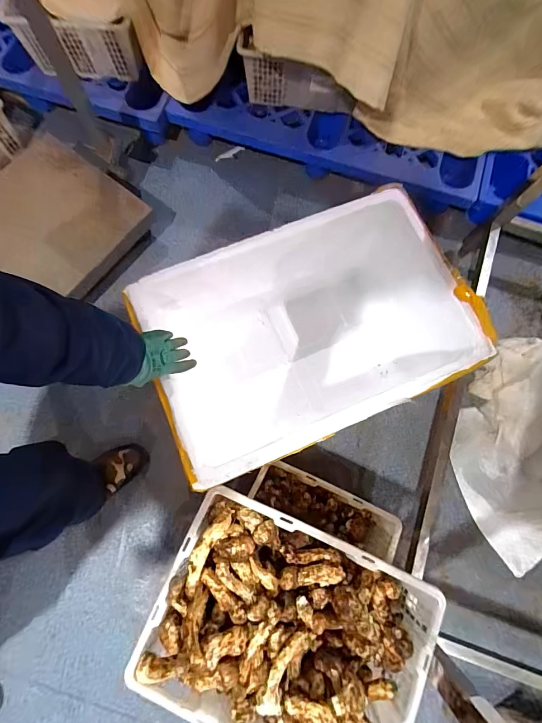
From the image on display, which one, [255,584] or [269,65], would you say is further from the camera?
[269,65]

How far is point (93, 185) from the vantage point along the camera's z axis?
95.7 centimetres

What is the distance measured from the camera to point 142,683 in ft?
1.85

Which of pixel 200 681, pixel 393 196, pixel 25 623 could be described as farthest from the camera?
pixel 25 623

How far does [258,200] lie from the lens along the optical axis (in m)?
1.09

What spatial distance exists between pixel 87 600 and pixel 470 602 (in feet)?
3.18

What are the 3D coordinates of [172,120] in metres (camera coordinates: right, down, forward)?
(-0.295, -0.723, 1.037)

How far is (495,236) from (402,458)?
0.64 meters

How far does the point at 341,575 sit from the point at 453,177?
1130mm

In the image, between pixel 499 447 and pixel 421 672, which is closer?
pixel 421 672

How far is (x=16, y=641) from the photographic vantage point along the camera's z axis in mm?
830

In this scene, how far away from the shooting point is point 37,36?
887 millimetres

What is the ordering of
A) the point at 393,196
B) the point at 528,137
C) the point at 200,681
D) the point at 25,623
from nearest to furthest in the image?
the point at 200,681, the point at 393,196, the point at 25,623, the point at 528,137

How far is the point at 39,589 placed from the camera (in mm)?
859

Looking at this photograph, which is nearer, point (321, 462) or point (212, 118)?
point (321, 462)

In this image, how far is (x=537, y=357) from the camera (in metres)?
0.96

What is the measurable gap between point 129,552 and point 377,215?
1.00 m

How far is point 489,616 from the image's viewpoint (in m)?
0.89

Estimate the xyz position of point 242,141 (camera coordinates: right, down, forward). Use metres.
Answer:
(-0.090, -0.685, 1.075)

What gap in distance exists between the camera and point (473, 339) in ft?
2.25

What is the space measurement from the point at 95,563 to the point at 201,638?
44.8cm

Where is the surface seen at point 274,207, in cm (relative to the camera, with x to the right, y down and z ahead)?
(1.1, -48.4, 108.0)

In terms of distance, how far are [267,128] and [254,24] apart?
0.24 metres
